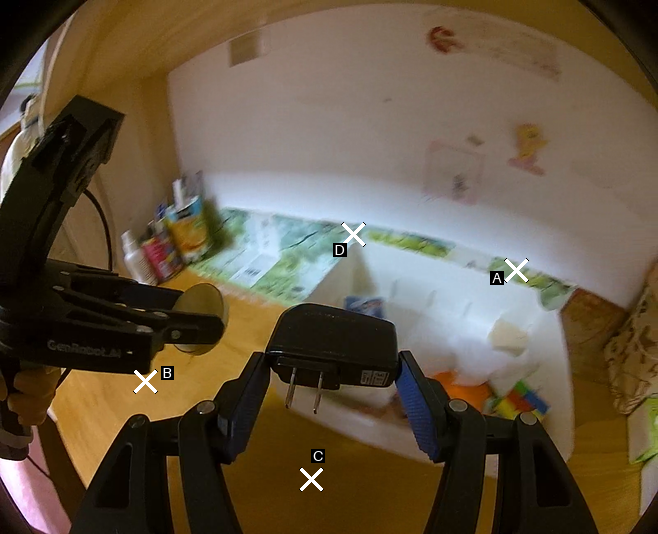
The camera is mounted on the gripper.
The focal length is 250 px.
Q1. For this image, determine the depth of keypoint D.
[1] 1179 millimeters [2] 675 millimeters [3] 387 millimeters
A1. [3] 387 millimeters

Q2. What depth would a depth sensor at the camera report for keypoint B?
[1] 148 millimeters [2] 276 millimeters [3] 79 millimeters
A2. [2] 276 millimeters

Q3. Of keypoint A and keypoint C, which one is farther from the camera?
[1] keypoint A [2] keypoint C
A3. [1] keypoint A

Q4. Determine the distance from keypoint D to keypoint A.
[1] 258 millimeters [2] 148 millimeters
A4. [1] 258 millimeters

